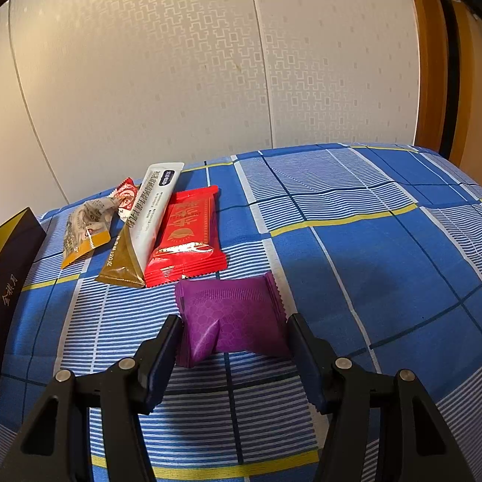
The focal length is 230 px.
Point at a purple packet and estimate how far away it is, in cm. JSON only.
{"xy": [226, 315], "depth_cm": 10.8}
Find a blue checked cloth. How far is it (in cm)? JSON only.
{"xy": [401, 263], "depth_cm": 13.7}
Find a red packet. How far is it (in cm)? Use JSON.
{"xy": [189, 250], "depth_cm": 16.1}
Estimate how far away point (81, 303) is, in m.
0.16
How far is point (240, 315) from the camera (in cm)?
10.8
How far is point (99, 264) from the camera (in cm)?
18.8
